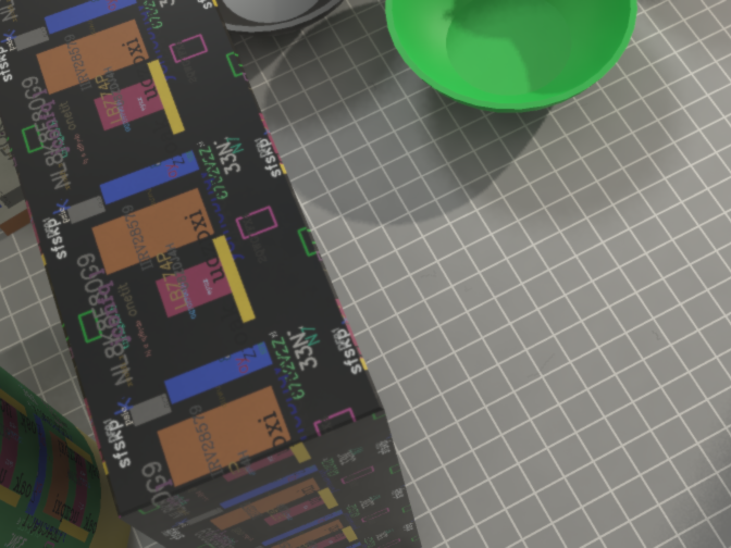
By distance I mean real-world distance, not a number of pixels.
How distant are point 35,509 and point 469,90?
0.274 meters

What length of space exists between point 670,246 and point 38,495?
28.5cm

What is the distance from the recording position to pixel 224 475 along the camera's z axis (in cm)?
25.6

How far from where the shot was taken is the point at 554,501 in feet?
1.454

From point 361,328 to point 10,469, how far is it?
18.1cm

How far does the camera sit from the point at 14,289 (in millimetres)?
504

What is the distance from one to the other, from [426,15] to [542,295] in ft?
0.496

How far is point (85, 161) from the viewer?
291 millimetres

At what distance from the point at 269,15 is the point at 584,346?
0.229m

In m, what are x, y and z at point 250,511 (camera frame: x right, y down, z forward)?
(-0.031, 0.063, 0.292)

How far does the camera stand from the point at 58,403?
1.575 feet

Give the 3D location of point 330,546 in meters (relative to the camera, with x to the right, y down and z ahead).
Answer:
(-0.012, 0.092, 0.370)

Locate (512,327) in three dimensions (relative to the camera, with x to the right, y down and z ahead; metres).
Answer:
(0.064, 0.024, 0.474)

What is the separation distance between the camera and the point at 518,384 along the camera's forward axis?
46.4cm

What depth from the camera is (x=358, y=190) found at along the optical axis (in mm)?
508

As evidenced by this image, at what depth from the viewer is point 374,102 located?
0.526 metres

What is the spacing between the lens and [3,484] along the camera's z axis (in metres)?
0.336

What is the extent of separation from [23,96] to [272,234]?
83mm
